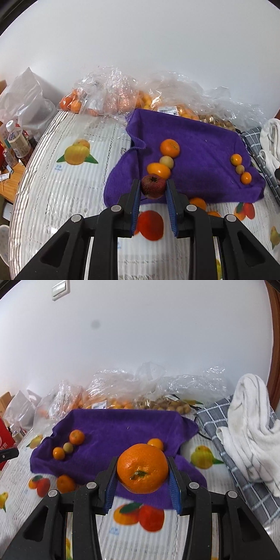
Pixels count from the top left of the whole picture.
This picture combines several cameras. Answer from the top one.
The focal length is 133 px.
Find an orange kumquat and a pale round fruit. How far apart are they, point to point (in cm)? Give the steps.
Orange kumquat: pixel (158, 170), depth ≈ 22.3 cm
Pale round fruit: pixel (166, 162), depth ≈ 24.1 cm
Offset across the image ≈ 2.0 cm
Depth offset = 24.1 − 22.3 = 1.8 cm
Straight-line distance = √(offset across the image² + depth offset²) = √(2.0² + 1.8²) = 2.7 cm
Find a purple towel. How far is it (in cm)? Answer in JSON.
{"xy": [198, 138], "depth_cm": 34.9}
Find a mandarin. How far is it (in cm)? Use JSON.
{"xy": [169, 147], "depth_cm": 26.0}
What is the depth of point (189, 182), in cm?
24.9
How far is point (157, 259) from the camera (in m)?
0.149
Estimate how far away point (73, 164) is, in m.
0.219
